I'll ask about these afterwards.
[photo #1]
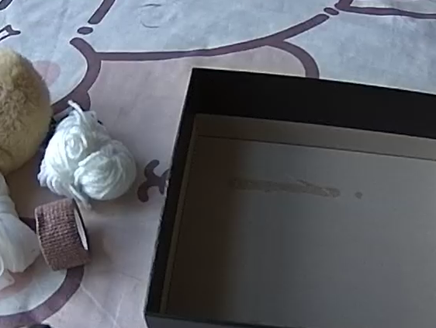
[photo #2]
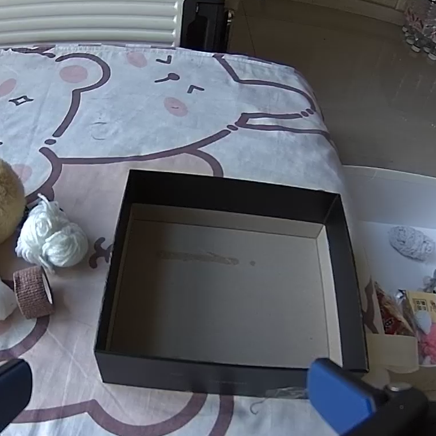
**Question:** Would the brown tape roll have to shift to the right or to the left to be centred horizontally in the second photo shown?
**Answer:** right

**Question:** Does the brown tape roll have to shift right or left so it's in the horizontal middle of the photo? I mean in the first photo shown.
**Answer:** right

